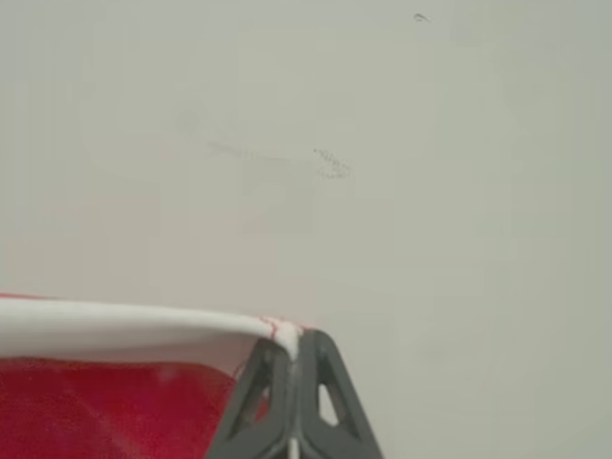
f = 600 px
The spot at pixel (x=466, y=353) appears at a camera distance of 42 cm.
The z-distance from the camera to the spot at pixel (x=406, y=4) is 43 cm.
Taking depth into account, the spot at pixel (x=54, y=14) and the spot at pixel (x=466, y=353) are 38 cm apart.
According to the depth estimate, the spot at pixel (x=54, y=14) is 43 cm from the camera.
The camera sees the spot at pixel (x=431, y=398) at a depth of 42 cm.
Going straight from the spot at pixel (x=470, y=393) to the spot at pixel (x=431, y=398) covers 3 cm.
